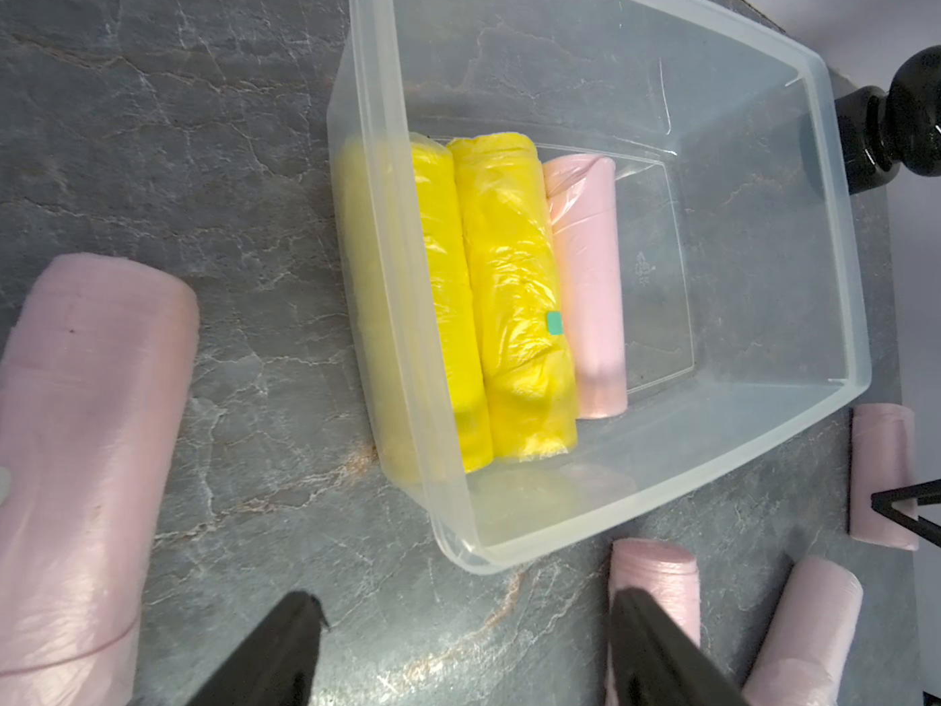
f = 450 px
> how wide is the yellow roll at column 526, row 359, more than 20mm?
yes
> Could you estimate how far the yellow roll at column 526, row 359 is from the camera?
200mm
